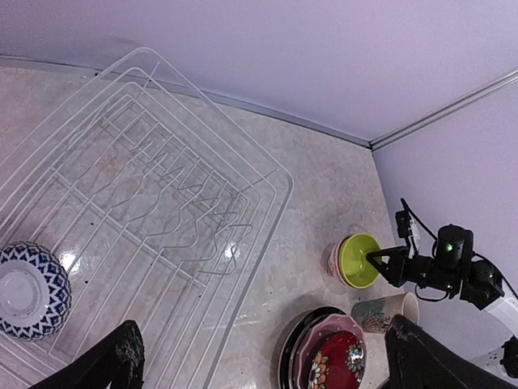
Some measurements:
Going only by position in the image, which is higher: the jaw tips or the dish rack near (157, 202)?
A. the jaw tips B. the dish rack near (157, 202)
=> B.
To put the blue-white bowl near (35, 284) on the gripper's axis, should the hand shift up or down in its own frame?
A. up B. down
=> B.
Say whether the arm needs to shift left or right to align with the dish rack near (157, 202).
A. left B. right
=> A.
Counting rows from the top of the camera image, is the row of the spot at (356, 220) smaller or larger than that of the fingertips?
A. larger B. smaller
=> B.
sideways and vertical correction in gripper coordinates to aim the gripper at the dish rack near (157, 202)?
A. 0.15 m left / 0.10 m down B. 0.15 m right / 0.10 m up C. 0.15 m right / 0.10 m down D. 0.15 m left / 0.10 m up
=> A.
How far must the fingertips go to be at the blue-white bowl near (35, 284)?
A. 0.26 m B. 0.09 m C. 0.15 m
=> A.
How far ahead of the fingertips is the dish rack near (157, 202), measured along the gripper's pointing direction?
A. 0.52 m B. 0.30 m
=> B.
